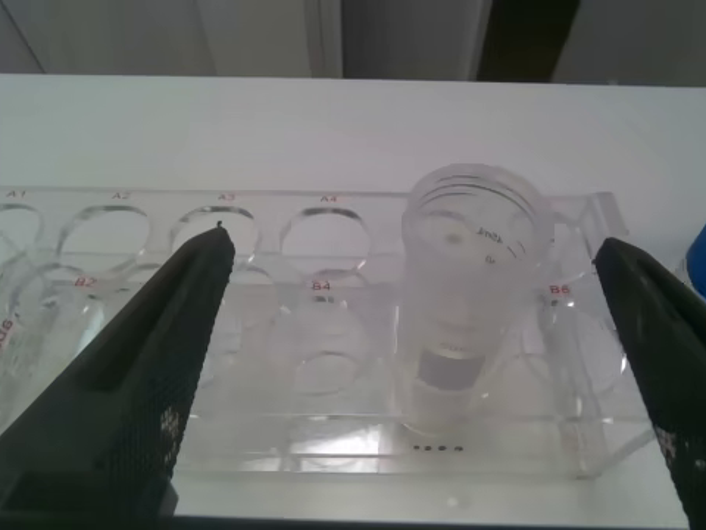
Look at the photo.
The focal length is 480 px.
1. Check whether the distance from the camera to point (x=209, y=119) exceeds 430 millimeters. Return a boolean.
false
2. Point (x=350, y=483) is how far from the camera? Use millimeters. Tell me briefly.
Point (x=350, y=483) appears at a camera distance of 173 millimeters.
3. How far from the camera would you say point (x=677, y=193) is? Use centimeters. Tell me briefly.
Along the camera's viewing axis, point (x=677, y=193) is 25.9 centimeters out.
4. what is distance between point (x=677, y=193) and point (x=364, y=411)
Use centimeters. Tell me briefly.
The vector from point (x=677, y=193) to point (x=364, y=411) has a length of 21.6 centimeters.
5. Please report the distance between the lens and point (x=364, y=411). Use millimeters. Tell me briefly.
From the lens, point (x=364, y=411) is about 183 millimeters away.
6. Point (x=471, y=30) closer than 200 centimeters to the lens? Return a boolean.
true
